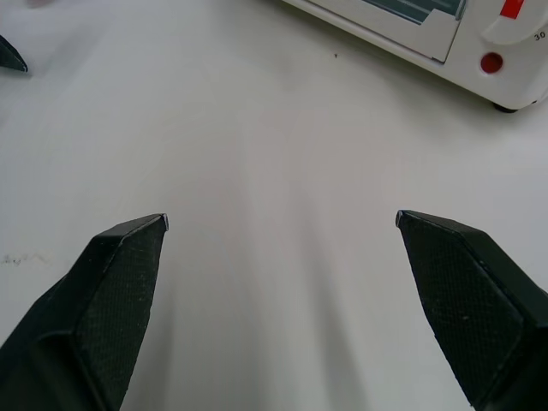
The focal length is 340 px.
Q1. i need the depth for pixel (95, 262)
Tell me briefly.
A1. The distance from the camera to pixel (95, 262) is 0.07 m.

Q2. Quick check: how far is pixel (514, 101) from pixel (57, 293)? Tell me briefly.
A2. Taking depth into account, pixel (514, 101) and pixel (57, 293) are 0.24 m apart.

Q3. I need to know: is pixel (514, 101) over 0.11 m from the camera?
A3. Yes

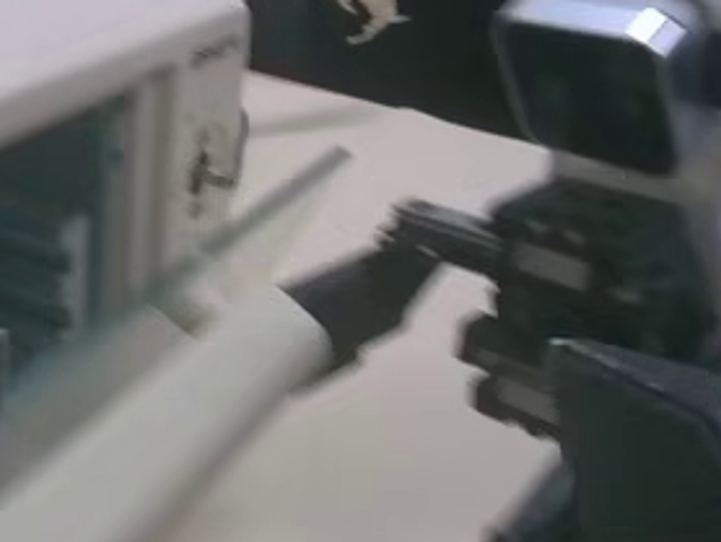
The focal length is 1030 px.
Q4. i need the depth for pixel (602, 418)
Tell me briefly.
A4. The distance from the camera to pixel (602, 418) is 0.10 m.

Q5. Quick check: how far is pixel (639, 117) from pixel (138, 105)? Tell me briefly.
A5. Taking depth into account, pixel (639, 117) and pixel (138, 105) are 0.17 m apart.

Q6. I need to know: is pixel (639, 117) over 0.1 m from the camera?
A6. Yes

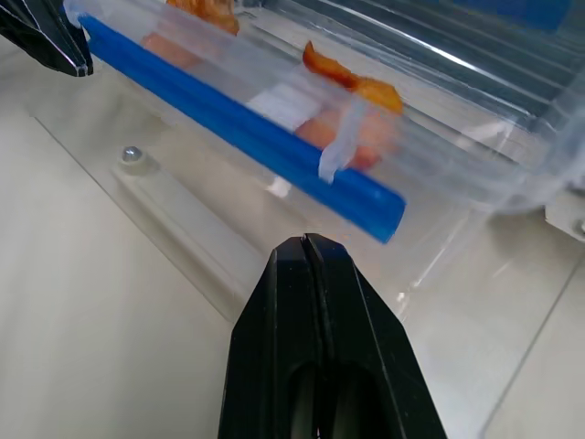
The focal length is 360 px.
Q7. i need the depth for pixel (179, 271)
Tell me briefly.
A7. The distance from the camera to pixel (179, 271) is 0.17 m.

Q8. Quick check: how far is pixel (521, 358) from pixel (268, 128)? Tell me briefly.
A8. Taking depth into account, pixel (521, 358) and pixel (268, 128) are 0.14 m apart.

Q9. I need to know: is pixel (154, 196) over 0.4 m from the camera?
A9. No

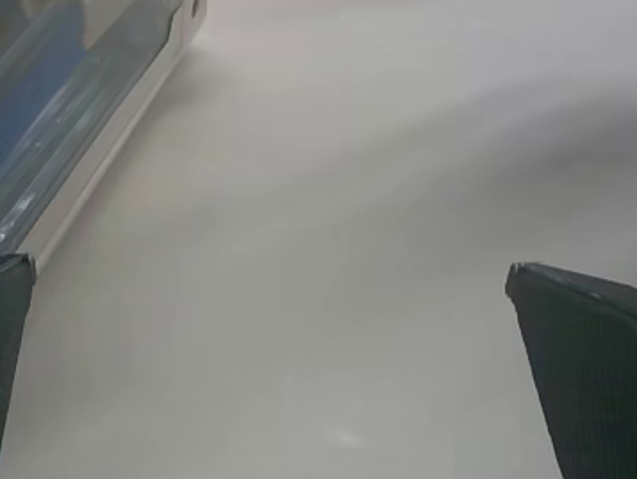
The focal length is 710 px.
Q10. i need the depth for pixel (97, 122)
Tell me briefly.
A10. The distance from the camera to pixel (97, 122) is 0.30 m.

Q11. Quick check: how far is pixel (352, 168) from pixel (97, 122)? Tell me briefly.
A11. Taking depth into account, pixel (352, 168) and pixel (97, 122) are 0.16 m apart.

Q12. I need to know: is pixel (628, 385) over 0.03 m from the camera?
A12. Yes

